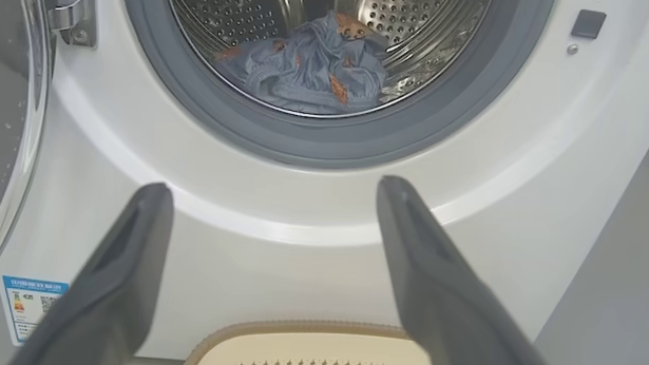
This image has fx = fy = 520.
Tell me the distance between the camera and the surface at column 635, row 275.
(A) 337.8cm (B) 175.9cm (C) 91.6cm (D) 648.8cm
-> (C)
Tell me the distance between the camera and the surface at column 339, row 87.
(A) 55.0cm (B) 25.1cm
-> (A)
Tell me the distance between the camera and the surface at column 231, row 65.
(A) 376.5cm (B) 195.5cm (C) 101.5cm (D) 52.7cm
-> (D)
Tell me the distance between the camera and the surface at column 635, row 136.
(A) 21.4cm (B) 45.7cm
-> (B)
